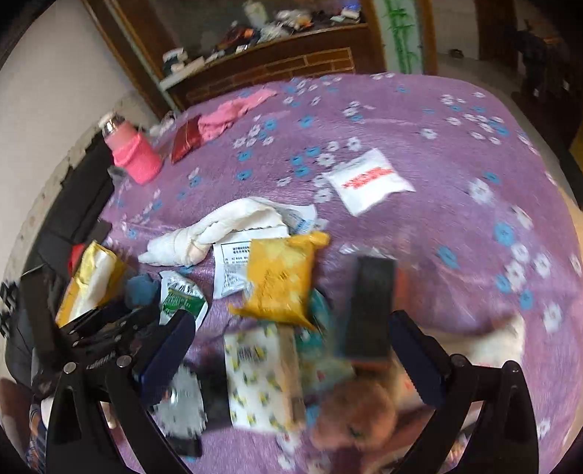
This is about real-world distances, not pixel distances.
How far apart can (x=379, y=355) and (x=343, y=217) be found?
13.2 centimetres

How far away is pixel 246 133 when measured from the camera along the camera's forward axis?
0.37m

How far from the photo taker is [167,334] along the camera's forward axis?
7.9cm

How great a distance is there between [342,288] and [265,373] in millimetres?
90

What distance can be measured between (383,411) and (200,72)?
1419mm

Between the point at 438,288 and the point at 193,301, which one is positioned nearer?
the point at 438,288

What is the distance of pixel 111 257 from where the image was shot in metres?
0.24

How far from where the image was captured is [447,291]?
144mm

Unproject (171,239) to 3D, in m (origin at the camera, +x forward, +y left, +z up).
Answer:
(0.218, 0.127, -0.002)

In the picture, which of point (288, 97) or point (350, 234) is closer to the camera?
point (350, 234)

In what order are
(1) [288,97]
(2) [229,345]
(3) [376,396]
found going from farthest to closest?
1. (1) [288,97]
2. (2) [229,345]
3. (3) [376,396]

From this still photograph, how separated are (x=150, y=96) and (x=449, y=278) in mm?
1823

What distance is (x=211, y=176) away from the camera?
32.9 centimetres

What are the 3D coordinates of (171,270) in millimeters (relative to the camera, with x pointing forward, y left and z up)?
(223, 132, -36)

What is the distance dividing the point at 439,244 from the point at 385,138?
0.531ft

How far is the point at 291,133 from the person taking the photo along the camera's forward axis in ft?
1.07

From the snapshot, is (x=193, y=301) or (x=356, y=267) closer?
(x=356, y=267)

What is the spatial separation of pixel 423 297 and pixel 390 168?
14.5cm

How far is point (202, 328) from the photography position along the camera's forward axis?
193 millimetres

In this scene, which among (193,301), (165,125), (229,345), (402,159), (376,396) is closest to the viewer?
(376,396)

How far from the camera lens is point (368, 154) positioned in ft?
0.82

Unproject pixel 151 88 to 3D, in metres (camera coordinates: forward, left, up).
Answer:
(1.131, 0.990, 1.065)

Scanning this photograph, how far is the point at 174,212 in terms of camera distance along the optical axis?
30.9 centimetres
